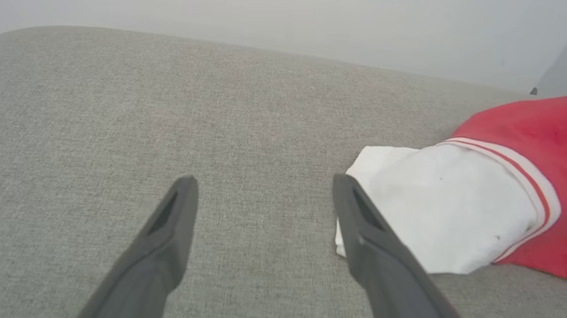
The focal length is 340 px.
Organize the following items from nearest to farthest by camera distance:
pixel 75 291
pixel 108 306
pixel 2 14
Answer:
pixel 108 306 → pixel 75 291 → pixel 2 14

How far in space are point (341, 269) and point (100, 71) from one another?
27.3 centimetres

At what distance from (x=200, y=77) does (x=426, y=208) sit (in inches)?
9.16

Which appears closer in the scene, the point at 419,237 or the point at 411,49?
the point at 419,237

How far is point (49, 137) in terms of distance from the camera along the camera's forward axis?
242mm

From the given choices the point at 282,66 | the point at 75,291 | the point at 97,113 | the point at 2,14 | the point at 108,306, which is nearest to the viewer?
the point at 108,306

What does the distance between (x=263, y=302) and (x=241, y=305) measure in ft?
0.037

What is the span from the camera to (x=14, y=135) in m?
0.241

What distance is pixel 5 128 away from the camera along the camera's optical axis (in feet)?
0.805

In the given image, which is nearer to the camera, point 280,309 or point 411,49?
point 280,309

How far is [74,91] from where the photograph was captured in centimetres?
28.4

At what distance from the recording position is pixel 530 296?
0.215m

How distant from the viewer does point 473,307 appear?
0.203 meters

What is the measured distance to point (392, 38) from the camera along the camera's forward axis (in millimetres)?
632

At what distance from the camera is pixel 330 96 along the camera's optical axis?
13.04 inches

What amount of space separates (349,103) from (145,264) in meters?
0.278

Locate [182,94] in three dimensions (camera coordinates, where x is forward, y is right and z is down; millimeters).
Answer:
(298, -90, -57)

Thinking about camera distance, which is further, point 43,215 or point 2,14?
point 2,14

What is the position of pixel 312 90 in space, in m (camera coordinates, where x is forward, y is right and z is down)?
(0.336, 0.029, -0.068)

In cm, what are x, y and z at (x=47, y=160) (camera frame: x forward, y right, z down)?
(22.7, -16.1, 0.1)

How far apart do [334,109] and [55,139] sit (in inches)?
8.93

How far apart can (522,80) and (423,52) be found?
0.757 feet

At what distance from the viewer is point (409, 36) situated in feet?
2.063
